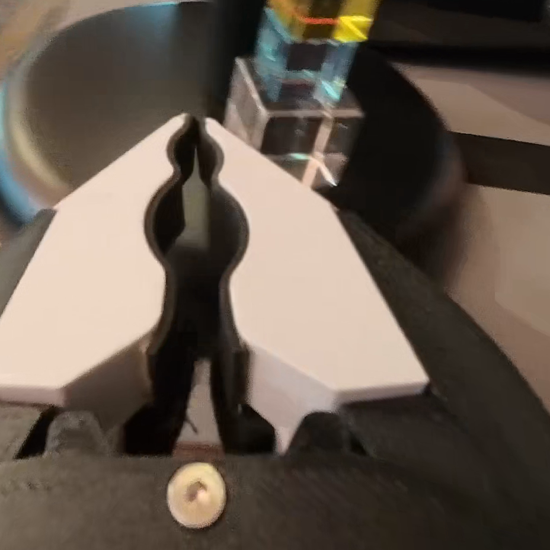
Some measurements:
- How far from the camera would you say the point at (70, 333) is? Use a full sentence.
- The point at (70, 333) appears at a camera distance of 7.1cm.
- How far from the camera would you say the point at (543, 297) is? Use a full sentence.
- The point at (543, 297) appears at a camera distance of 24.0cm.
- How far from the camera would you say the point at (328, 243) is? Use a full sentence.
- The point at (328, 243) appears at a camera distance of 9.2cm.
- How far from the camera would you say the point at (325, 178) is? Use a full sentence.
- The point at (325, 178) appears at a camera distance of 19.5cm.
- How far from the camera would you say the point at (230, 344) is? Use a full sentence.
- The point at (230, 344) appears at a camera distance of 7.8cm.
